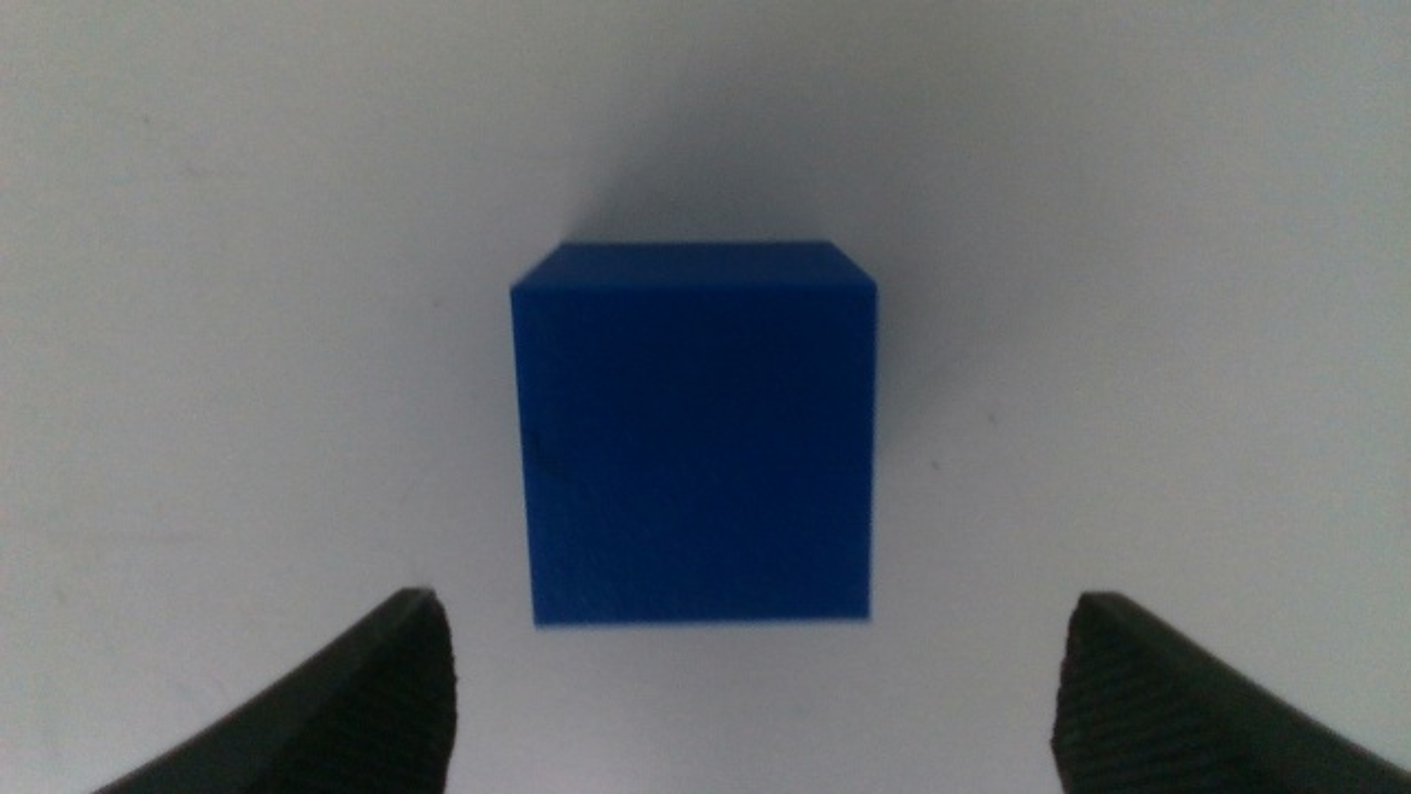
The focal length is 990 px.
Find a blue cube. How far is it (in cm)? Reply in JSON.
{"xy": [697, 342], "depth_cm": 12.9}
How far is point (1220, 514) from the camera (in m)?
0.187
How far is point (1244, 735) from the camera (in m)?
0.084
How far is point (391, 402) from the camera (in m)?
0.182
